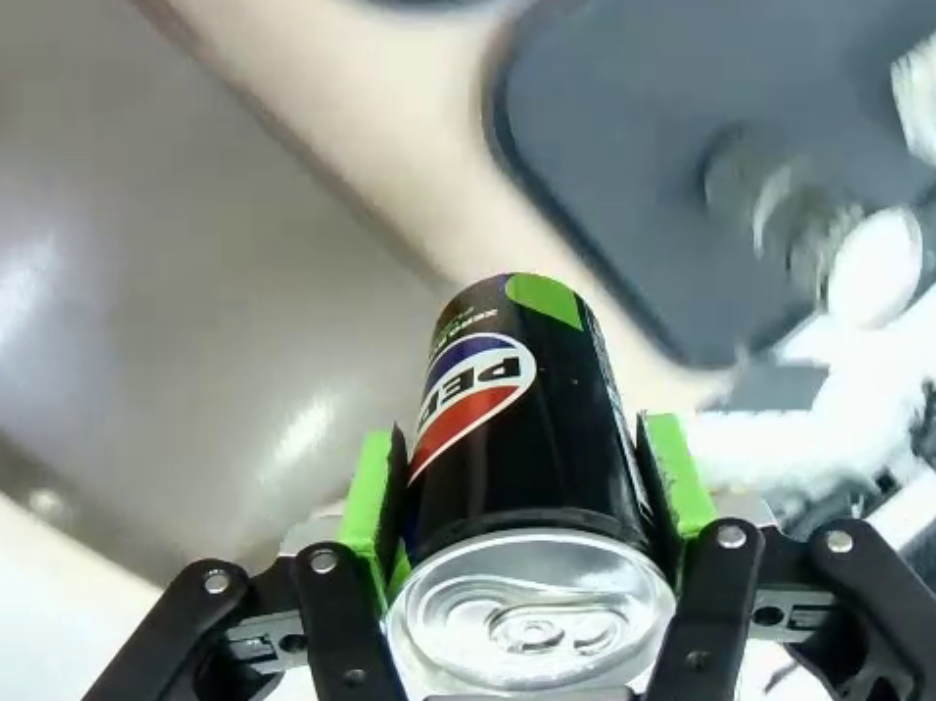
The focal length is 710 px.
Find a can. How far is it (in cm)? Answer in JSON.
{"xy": [535, 590], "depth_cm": 9.9}
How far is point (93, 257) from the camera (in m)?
0.302
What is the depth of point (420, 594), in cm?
9.9
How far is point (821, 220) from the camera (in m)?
0.260
